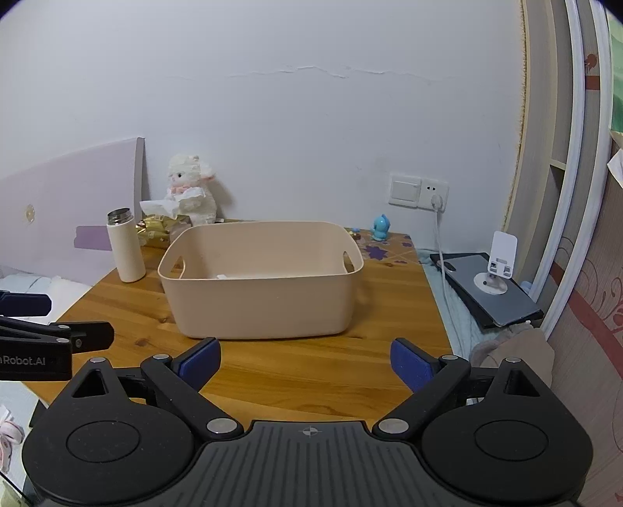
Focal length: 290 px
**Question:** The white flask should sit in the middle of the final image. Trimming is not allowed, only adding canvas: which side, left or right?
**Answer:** left

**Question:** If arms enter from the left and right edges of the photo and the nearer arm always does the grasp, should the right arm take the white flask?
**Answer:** no

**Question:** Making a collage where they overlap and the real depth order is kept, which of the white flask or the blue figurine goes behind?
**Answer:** the blue figurine

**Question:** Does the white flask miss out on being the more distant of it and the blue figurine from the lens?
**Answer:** yes

